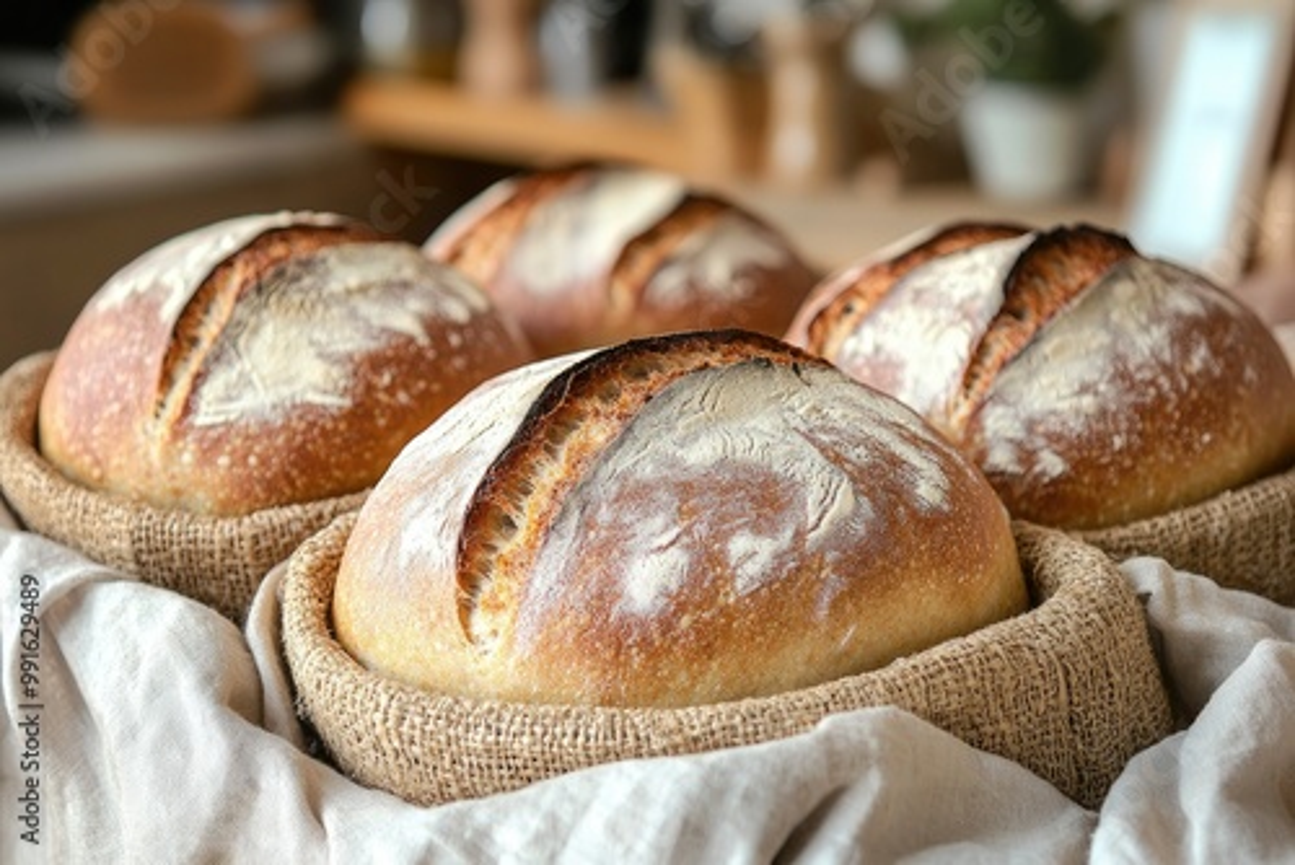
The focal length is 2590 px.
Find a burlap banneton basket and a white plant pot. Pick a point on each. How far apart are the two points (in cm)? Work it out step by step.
Burlap banneton basket: pixel (959, 687), depth ≈ 78.3 cm
White plant pot: pixel (1026, 141), depth ≈ 189.5 cm
Offset across the image ≈ 34.4 cm
Depth offset = 189.5 - 78.3 = 111.2 cm
Total distance = √(offset across the image² + depth offset²) = √(34.4² + 111.2²) = 116.4 cm
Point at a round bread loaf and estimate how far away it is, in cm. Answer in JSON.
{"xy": [669, 534], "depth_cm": 79.2}
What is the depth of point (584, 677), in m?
0.782
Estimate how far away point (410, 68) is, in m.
2.582
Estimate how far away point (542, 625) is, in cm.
78.8
